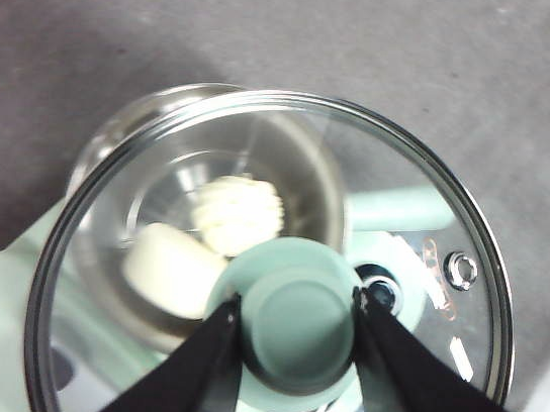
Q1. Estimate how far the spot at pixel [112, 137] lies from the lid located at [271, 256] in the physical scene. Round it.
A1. approx. 18 centimetres

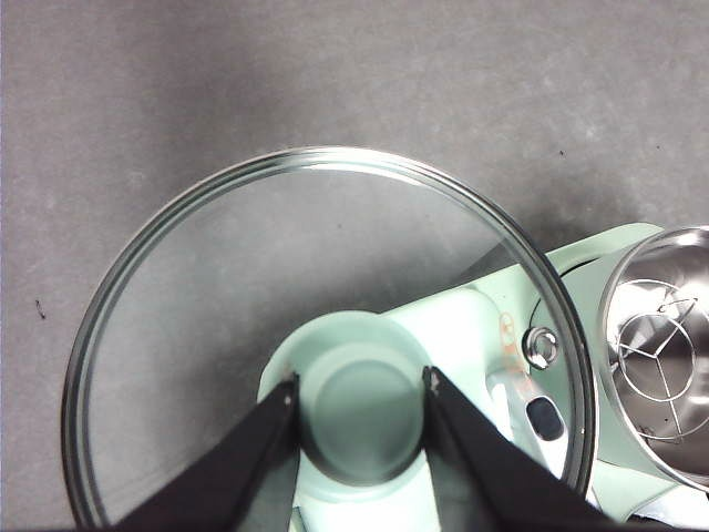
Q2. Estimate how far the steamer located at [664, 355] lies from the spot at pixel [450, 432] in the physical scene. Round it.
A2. approx. 28 centimetres

